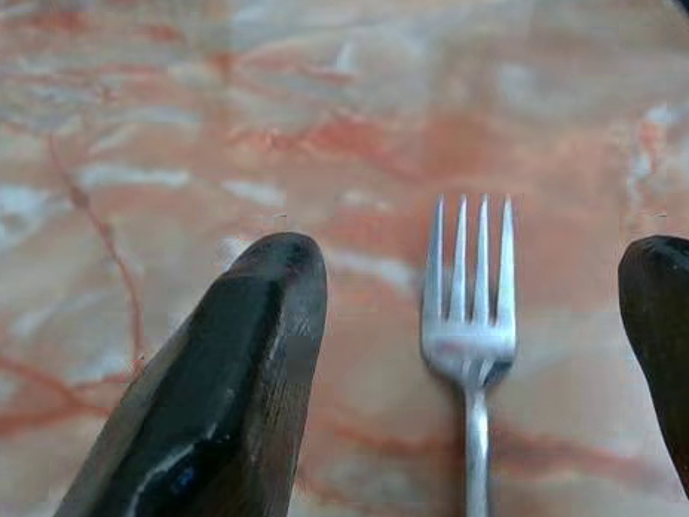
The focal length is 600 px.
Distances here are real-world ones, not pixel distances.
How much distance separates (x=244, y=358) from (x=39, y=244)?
0.458 feet

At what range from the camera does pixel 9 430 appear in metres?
0.132

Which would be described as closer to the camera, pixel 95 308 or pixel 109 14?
pixel 95 308

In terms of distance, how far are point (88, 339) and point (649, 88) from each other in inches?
9.28

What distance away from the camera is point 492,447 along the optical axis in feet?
0.408

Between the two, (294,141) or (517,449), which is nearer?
(517,449)

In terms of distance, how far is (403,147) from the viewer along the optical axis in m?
0.217

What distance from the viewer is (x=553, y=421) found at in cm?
12.9

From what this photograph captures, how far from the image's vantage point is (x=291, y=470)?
0.079 meters

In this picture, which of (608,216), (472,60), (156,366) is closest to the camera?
(156,366)

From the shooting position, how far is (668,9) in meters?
0.323

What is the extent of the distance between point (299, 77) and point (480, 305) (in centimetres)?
14.7

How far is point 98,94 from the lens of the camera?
249 millimetres

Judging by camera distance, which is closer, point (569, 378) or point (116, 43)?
point (569, 378)

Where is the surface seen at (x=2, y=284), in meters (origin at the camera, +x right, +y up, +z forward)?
(-0.091, -0.007, 0.167)

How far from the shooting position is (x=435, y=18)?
1.014 ft

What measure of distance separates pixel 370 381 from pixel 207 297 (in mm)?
71

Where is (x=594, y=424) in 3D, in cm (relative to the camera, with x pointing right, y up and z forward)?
(5.5, -3.6, 12.8)

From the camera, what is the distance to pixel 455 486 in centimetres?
11.9

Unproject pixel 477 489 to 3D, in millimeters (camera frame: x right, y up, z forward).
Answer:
(26, -46, 116)

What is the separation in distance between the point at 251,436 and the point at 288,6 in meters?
0.300

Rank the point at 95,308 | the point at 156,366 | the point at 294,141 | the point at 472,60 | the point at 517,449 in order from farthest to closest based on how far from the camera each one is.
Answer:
1. the point at 472,60
2. the point at 294,141
3. the point at 95,308
4. the point at 517,449
5. the point at 156,366

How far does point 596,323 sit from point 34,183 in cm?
17.7
